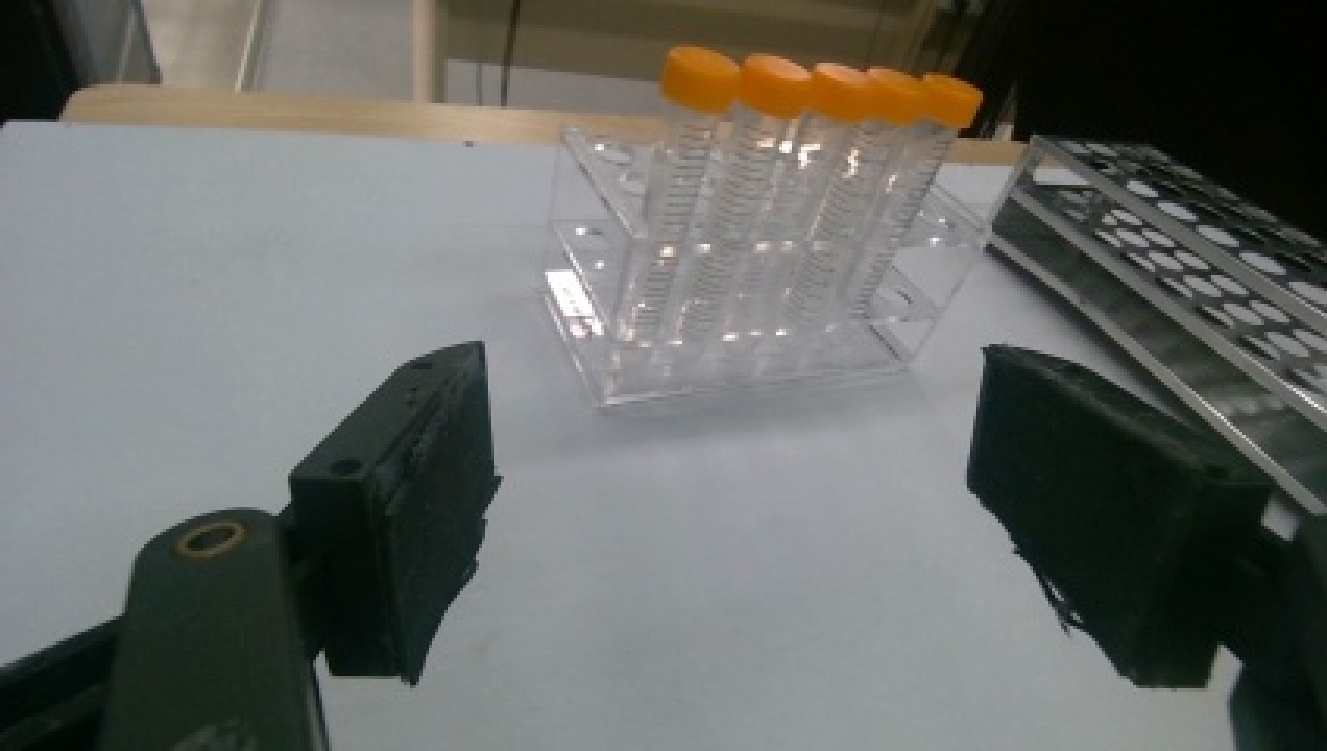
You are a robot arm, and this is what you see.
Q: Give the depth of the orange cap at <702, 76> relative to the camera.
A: 7.1 in
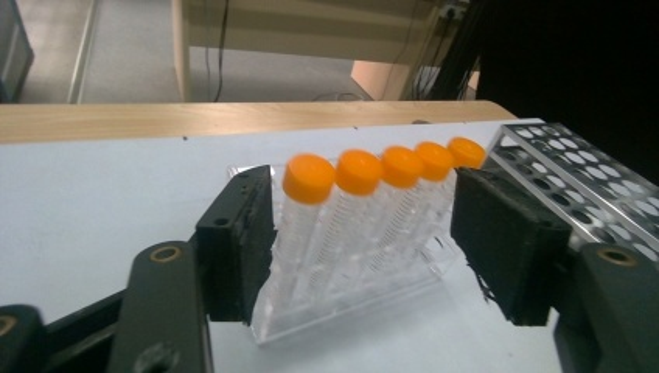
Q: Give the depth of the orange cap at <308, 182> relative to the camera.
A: 5.3 in
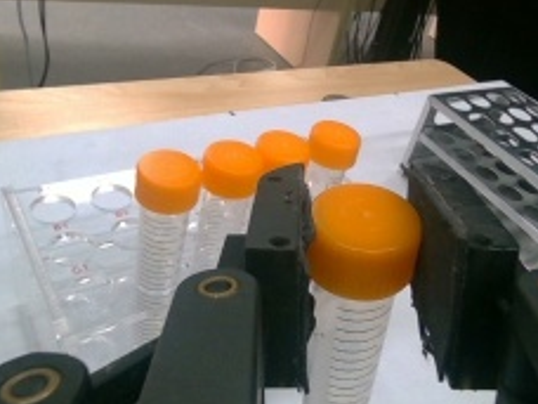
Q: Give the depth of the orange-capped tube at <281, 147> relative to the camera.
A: 7.4 in
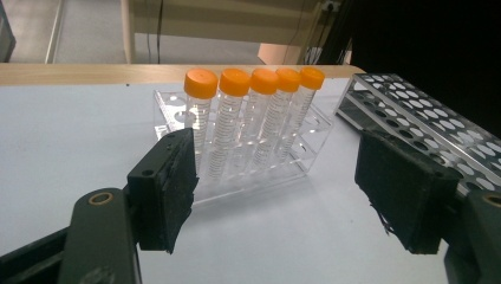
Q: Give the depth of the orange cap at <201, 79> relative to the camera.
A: 6.3 in
